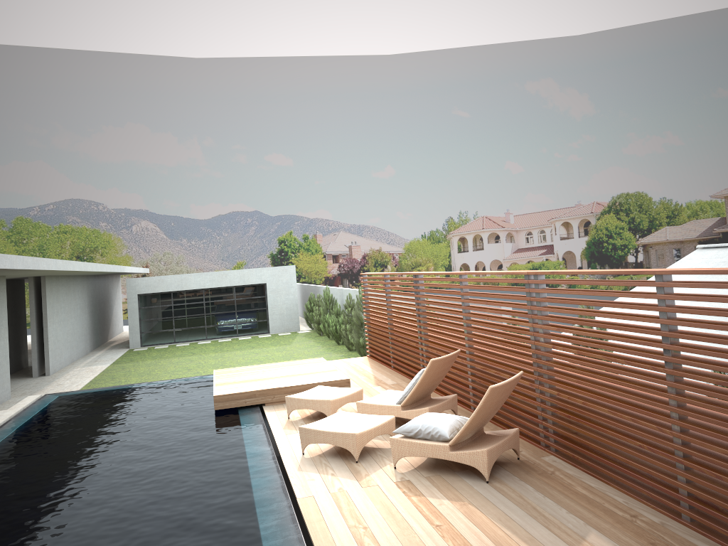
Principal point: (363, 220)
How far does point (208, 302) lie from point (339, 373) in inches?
672

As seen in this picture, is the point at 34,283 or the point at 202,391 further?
the point at 34,283

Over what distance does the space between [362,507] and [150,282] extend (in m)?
22.0

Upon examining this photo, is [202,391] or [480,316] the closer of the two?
[480,316]

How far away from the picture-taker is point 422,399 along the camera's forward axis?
760 centimetres

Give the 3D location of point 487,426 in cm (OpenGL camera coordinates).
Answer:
(140, -233, -712)

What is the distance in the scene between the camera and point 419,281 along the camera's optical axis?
961 centimetres

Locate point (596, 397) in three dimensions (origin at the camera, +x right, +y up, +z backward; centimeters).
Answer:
(192, -146, -517)

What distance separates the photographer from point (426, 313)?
30.5ft

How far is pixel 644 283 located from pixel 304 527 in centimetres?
529

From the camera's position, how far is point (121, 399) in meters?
10.6

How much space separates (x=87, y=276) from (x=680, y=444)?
2471 centimetres

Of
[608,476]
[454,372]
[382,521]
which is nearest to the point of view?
[382,521]

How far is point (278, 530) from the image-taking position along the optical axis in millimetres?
4765

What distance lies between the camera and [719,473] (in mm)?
3951

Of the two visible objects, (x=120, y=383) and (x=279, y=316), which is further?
(x=279, y=316)

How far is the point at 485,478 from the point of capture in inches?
215

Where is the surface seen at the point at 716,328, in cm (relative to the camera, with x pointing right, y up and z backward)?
(218, -67, -388)

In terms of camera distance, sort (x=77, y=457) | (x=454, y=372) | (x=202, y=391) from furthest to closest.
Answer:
(x=202, y=391) > (x=454, y=372) > (x=77, y=457)

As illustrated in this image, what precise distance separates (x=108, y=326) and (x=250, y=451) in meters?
24.9

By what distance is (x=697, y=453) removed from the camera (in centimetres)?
411

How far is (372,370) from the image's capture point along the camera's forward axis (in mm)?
11444

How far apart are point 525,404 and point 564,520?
2.00 meters
